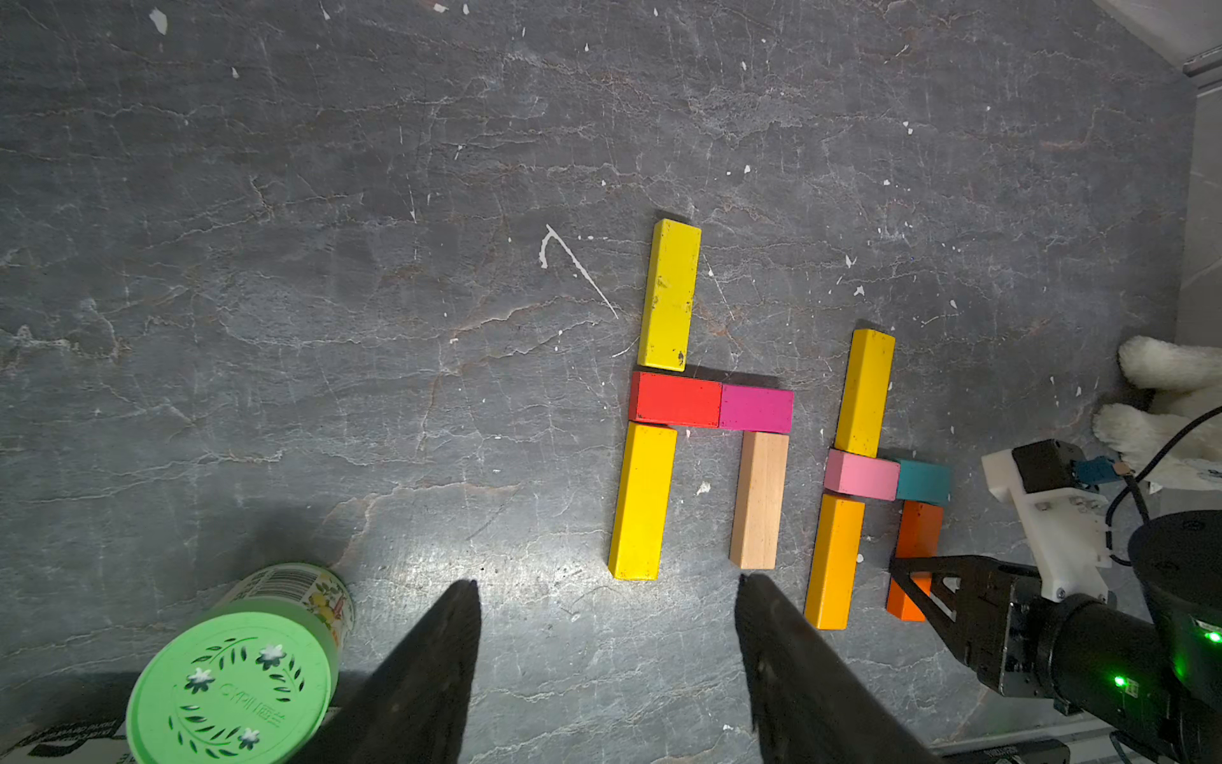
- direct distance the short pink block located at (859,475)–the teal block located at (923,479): 0.069m.
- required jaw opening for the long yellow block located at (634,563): 0.032m.
